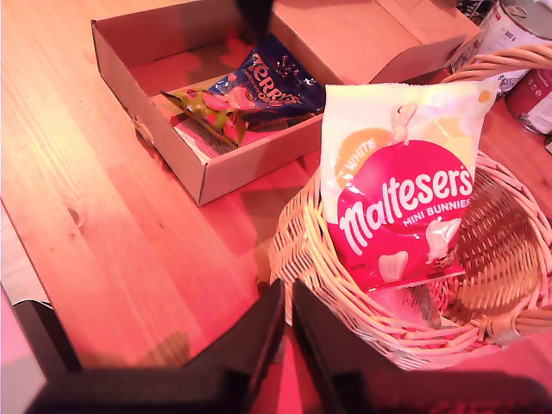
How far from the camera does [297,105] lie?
17.27 inches

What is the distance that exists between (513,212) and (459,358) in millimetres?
161

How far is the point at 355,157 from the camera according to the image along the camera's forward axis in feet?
0.828

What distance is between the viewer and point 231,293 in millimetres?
350

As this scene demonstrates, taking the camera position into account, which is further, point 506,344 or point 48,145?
point 48,145

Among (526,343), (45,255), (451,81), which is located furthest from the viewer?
(526,343)

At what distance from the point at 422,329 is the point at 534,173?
1.378ft

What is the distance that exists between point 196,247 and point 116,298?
79 mm

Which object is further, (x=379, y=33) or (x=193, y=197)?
(x=379, y=33)

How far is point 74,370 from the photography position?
0.289 metres

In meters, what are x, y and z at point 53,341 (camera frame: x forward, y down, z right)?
(0.295, 0.100, -0.172)

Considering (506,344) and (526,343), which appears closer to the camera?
(506,344)

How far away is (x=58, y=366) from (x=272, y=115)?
31.0 cm

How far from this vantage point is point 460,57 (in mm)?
602

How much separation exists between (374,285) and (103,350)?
0.695 ft

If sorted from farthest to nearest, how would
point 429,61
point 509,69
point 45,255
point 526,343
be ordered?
point 429,61, point 526,343, point 45,255, point 509,69

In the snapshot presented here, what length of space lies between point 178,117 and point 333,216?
243mm

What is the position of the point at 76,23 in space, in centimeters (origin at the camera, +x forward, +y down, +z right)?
(46.3, -21.9, -24.3)

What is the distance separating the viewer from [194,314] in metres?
0.332

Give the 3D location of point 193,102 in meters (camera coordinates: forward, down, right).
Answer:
(0.399, -0.109, -0.090)

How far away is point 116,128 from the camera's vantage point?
0.405 meters

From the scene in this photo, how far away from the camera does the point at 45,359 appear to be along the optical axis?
0.288m

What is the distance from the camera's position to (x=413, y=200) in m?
0.266
